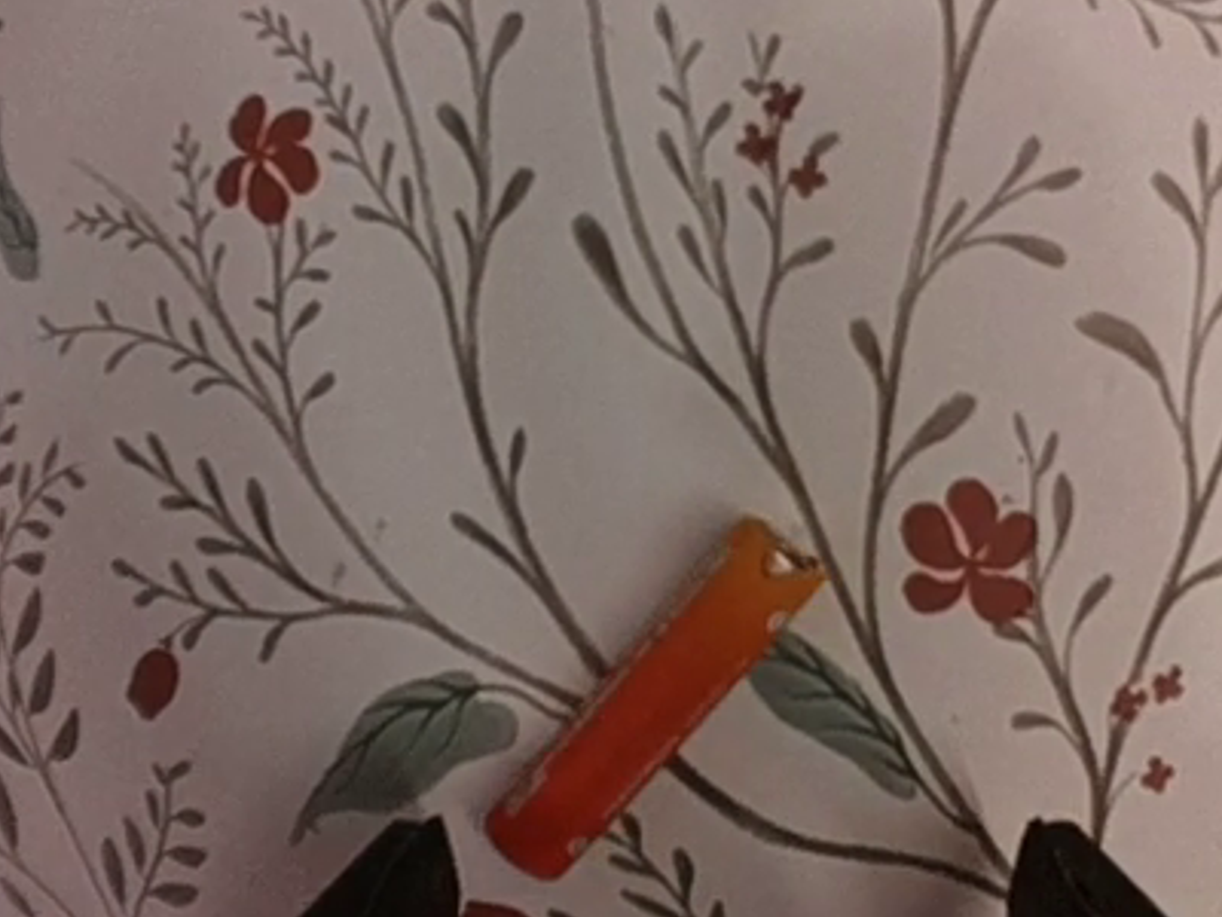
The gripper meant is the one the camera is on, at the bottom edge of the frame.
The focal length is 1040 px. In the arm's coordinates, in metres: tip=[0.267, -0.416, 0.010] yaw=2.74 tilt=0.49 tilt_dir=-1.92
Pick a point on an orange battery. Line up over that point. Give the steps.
Orange battery: at (750, 588)
Where the gripper would land: (736, 843)
Gap right in the image ~ 0.002 m
Gap up in the image ~ 0.029 m
Image right, in the arm's axes = (cos(yaw), sin(yaw)) = (cos(2.74), sin(2.74)) = (-0.920, 0.391)
Image up, in the arm's axes = (-sin(yaw), cos(yaw)) = (-0.391, -0.920)
Move = gap right * image right + gap up * image up = 0.002 * (-0.920, 0.391) + 0.029 * (-0.391, -0.920) = (-0.013, -0.026) m
New position = tip + move = (0.267, -0.416) + (-0.013, -0.026) = (0.254, -0.442) m
Distance to move = sqrt((-0.013)**2 + (-0.026)**2) = 0.029 m
Lined up before moving (within 0.02 m)? 0.029 >= 0.02, so no
